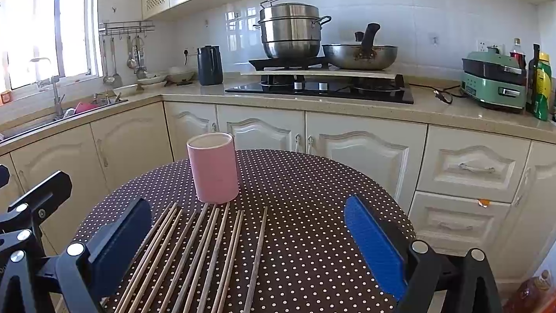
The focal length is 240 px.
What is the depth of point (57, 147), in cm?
80.4
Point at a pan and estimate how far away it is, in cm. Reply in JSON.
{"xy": [368, 57], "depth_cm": 74.9}
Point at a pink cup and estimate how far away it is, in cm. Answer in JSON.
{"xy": [211, 152], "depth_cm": 38.8}
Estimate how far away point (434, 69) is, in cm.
90.5
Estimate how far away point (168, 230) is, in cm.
34.9
